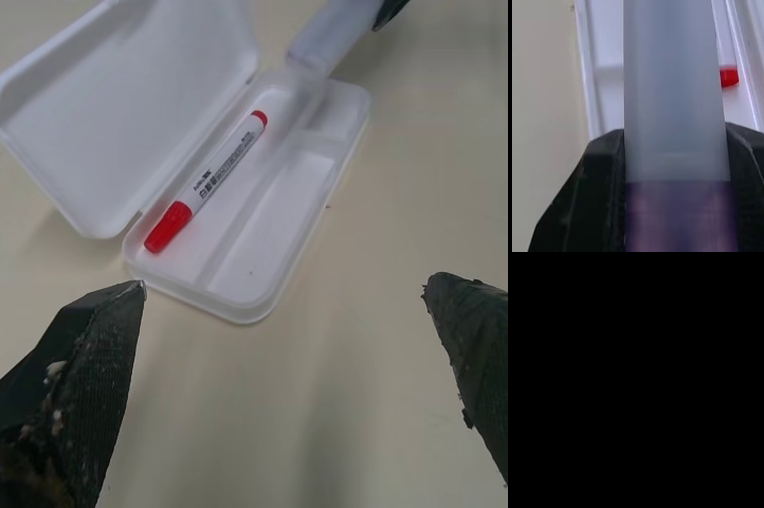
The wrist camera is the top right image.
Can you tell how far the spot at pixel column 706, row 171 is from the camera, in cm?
The spot at pixel column 706, row 171 sits about 8.5 centimetres away.

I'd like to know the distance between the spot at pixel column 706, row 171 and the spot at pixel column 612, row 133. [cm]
approx 2.5 centimetres

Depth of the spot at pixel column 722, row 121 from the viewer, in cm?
Around 9.1 centimetres.

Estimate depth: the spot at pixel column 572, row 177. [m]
0.074 metres from the camera.

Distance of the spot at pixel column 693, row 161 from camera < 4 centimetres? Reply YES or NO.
NO

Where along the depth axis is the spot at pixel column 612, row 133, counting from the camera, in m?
About 0.094 metres.

